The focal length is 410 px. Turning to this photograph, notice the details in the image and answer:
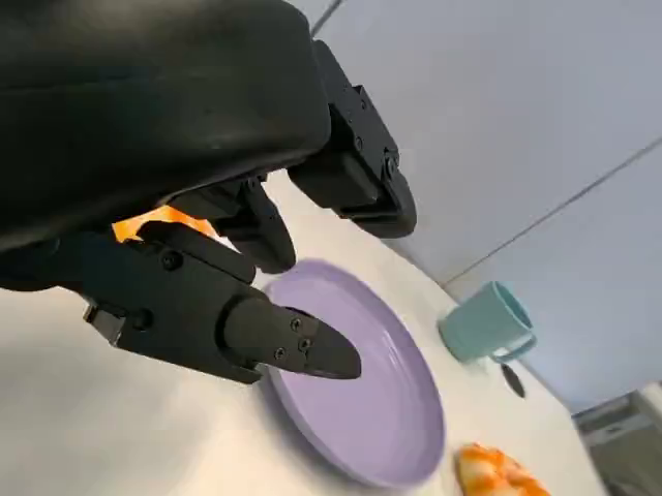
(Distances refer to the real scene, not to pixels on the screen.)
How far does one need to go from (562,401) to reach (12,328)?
834 millimetres

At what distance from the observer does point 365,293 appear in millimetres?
408

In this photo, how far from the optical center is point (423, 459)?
32.5cm

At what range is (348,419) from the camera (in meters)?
0.307

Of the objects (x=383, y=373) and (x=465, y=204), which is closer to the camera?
(x=383, y=373)

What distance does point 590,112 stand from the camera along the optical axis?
488mm

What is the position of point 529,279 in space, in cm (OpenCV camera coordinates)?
(29.7, 4.6, 62.7)

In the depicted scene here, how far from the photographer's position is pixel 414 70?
0.504 metres

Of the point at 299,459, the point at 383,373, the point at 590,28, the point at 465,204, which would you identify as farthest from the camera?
the point at 465,204

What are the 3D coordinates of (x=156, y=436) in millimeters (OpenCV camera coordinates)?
(-89, 93, 201)

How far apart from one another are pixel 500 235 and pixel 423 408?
0.323 metres

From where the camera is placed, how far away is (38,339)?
190 millimetres

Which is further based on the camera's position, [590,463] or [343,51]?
[590,463]

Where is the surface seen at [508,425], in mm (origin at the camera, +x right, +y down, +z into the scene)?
(221, 227, 520)

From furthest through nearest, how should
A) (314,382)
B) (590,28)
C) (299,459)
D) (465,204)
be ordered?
(465,204), (590,28), (314,382), (299,459)

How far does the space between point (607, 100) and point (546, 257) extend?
8.92 inches

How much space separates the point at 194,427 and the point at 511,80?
496 millimetres

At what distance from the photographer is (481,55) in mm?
480

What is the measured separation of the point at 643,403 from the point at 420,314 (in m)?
1.145

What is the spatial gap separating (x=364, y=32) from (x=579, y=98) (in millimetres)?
270

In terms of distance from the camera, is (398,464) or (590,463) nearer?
(398,464)

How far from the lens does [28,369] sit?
0.179m

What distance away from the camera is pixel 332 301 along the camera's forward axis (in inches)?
15.08
